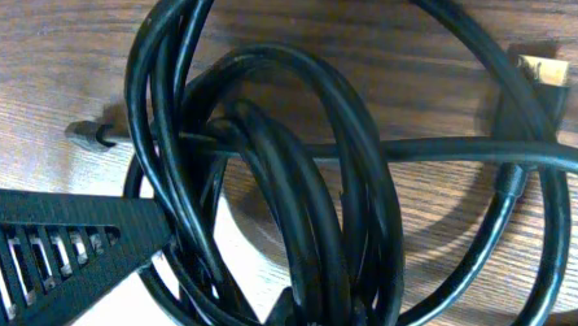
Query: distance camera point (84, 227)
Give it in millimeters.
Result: Approximately 132 mm
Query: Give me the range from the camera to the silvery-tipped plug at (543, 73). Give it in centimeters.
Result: Approximately 9.9 cm
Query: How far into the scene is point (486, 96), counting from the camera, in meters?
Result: Approximately 0.109 m
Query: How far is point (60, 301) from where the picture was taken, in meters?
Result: Approximately 0.122 m
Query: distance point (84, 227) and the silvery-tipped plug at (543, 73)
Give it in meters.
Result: Approximately 0.135 m
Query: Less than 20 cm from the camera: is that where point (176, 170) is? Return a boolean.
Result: True
